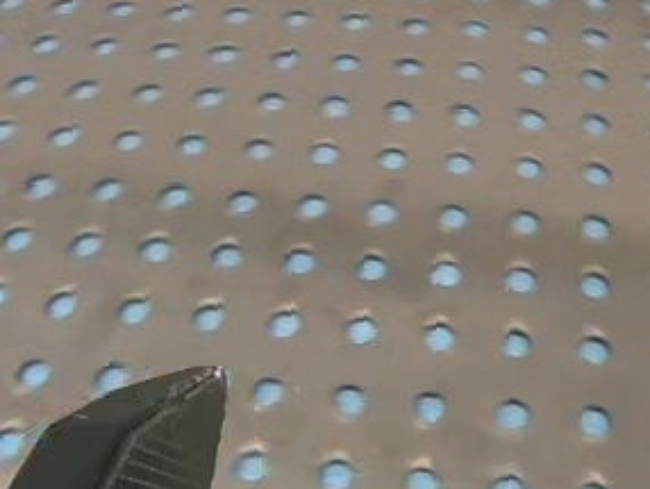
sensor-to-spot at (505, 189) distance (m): 0.24
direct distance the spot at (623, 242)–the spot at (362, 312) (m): 0.07
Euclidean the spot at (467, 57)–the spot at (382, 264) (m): 0.08
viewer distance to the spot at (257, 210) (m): 0.24
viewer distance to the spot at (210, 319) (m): 0.22
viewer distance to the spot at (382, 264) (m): 0.23
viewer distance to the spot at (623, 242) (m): 0.22
